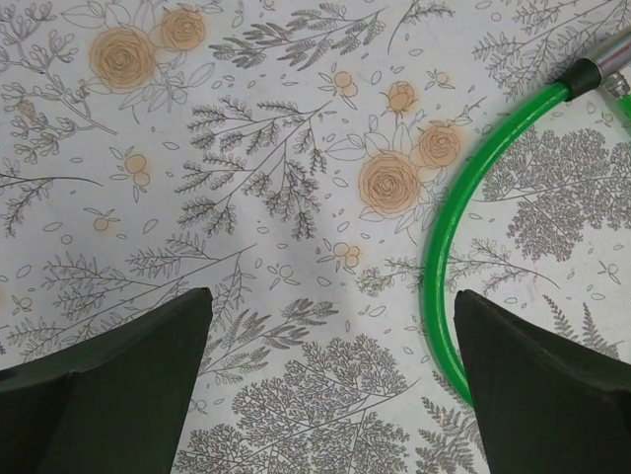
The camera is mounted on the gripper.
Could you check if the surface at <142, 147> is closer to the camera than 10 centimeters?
no
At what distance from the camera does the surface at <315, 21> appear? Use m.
roughly 0.27 meters
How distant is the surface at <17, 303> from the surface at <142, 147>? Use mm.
roughly 121 millimeters
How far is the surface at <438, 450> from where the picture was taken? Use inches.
roughly 10 inches
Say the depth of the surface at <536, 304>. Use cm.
roughly 27 centimeters
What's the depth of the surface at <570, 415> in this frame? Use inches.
roughly 3 inches
